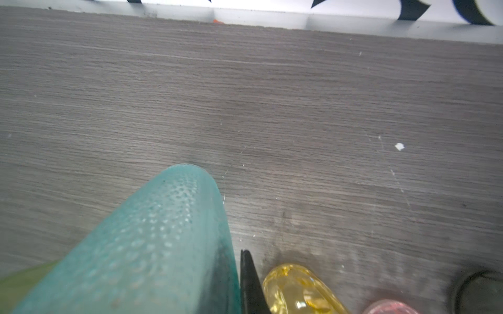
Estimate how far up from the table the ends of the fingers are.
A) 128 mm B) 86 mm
B
